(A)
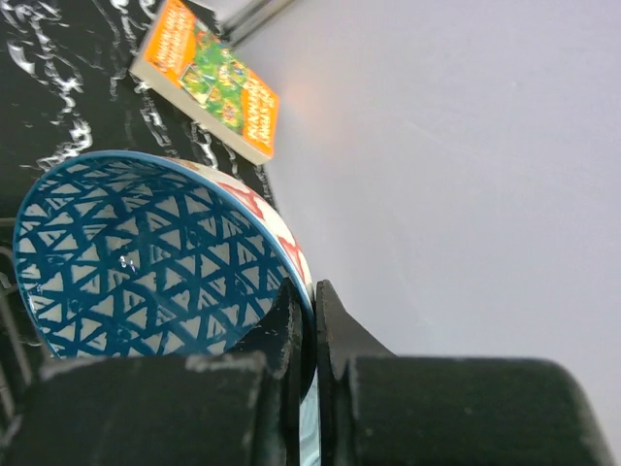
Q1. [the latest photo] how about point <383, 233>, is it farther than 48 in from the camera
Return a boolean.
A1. false

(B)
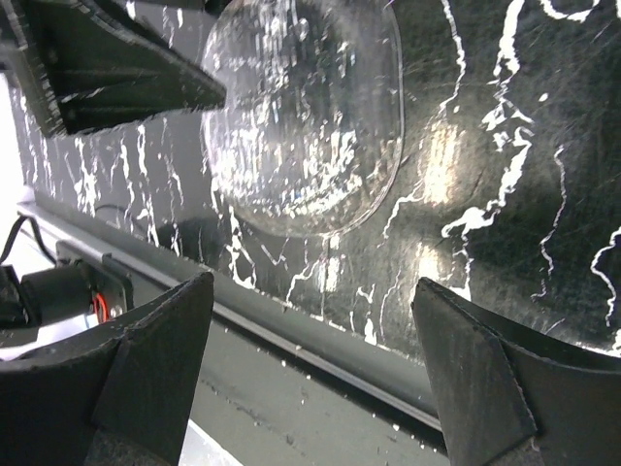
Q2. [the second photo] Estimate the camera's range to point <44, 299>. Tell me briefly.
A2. Around 15.7 in.

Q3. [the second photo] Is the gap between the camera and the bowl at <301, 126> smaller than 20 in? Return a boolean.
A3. true

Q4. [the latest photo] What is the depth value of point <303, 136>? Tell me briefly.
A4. Roughly 8.4 in.

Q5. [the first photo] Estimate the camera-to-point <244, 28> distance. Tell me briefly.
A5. Around 23.3 in.

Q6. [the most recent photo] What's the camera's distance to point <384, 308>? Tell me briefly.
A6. I'd estimate 7.9 in.

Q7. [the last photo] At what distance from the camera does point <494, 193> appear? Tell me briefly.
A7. About 6.1 in from the camera.

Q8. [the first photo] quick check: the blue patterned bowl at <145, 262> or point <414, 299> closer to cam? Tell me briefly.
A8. The blue patterned bowl at <145, 262> is closest.

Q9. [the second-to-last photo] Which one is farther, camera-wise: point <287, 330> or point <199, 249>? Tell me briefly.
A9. I'd go with point <199, 249>.

